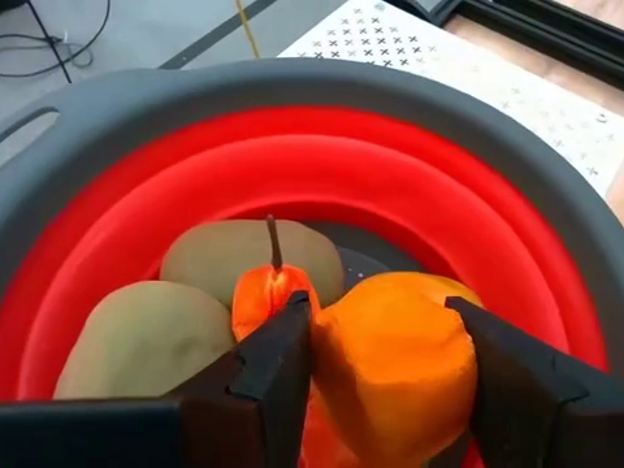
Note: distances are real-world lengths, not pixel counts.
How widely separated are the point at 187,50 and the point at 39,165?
183.2cm

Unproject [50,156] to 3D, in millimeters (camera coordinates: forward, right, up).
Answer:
(138, -83, 24)

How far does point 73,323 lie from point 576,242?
0.166m

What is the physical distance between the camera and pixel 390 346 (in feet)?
0.270

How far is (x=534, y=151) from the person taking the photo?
0.453 feet

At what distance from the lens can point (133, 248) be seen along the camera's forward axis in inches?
6.30

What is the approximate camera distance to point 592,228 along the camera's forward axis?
12.5 centimetres

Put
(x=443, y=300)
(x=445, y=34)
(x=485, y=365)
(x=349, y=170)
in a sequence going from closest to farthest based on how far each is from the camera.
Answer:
(x=485, y=365) < (x=443, y=300) < (x=349, y=170) < (x=445, y=34)

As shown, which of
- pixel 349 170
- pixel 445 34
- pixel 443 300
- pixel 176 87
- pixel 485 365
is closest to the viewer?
pixel 485 365

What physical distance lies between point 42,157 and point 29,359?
0.062m

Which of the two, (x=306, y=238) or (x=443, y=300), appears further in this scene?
(x=306, y=238)

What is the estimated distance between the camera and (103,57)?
1747mm

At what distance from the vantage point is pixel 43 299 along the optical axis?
5.43 inches

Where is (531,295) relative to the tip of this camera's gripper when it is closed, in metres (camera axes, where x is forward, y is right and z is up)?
(0.034, 0.060, -0.002)

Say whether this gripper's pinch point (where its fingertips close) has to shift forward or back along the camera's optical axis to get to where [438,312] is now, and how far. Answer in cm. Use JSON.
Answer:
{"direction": "back", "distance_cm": 2.0}

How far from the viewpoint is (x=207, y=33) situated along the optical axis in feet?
5.943

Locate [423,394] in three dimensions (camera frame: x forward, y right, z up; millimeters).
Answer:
(78, 21, -30)

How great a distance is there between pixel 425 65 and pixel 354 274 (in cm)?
16.9

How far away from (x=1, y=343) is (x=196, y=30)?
1959 mm

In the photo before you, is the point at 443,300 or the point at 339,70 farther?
the point at 339,70

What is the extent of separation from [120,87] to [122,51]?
6.196ft

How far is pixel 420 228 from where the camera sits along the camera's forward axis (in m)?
0.175

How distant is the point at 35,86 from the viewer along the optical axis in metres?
1.675

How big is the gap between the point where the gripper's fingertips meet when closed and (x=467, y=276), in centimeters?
7.1

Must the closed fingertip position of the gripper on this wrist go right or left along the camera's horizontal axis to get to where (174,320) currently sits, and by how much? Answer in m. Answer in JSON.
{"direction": "left", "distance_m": 0.054}

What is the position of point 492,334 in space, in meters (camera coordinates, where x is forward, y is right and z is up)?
(0.079, 0.035, -0.020)

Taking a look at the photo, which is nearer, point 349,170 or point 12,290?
point 12,290
